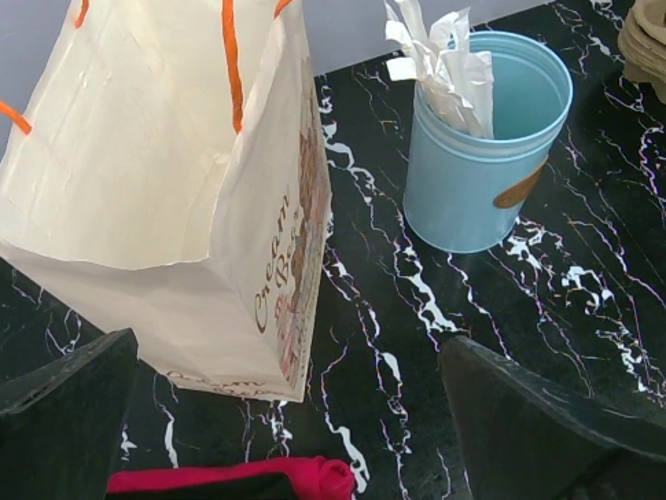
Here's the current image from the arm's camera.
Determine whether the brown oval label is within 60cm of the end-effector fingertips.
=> yes
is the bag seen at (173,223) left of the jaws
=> yes
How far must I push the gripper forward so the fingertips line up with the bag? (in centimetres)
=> about 24.3cm
